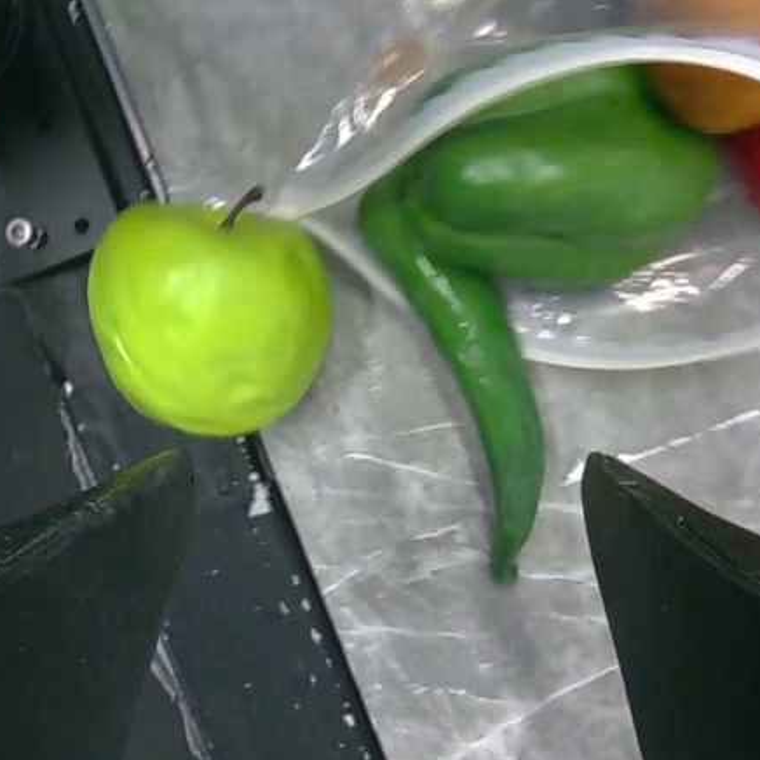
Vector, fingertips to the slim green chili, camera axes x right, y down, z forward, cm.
(2.9, -2.7, 9.0)

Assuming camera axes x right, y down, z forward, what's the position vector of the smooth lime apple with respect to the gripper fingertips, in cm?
(-5.4, -4.0, 5.4)

